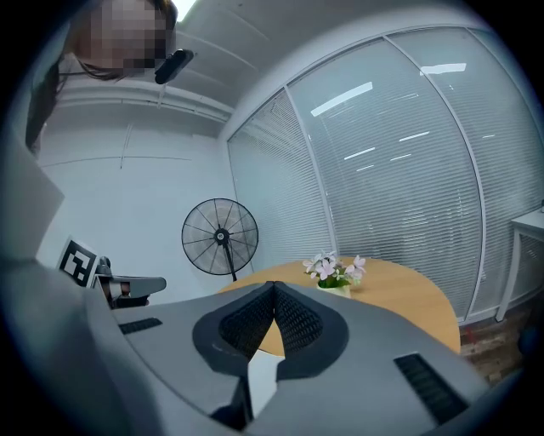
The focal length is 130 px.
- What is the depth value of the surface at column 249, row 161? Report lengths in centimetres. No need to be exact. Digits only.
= 139
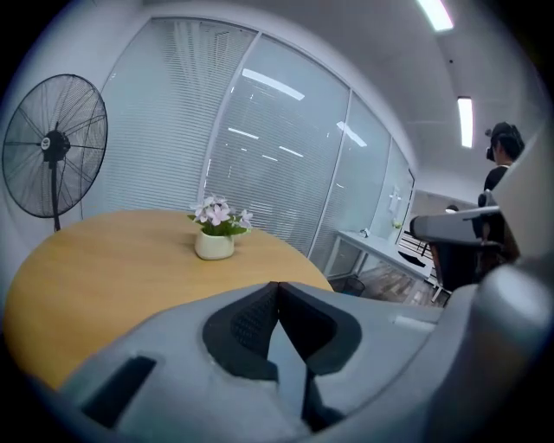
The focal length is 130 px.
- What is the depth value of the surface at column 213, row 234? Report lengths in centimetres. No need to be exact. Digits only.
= 38
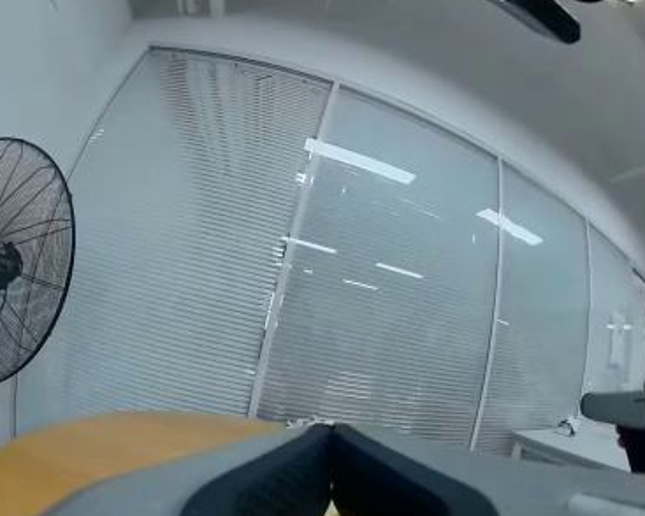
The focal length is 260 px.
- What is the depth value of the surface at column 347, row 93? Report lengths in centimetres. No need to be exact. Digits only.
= 134
